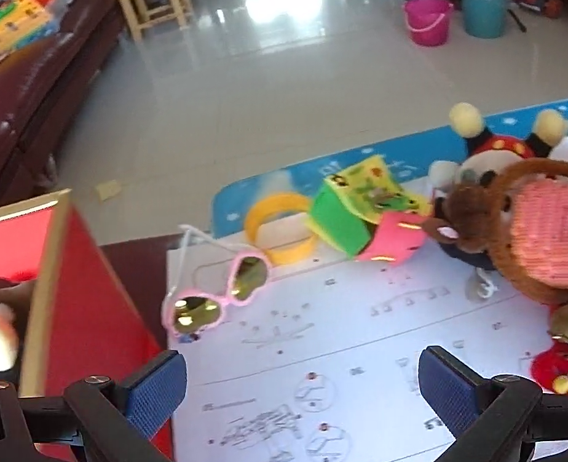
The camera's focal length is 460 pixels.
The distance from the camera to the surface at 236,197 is 0.569 m.
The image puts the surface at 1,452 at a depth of 0.062 m.
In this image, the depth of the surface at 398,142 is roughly 0.580 m.
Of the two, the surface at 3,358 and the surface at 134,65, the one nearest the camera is the surface at 3,358.
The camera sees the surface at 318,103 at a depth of 1.593 m.
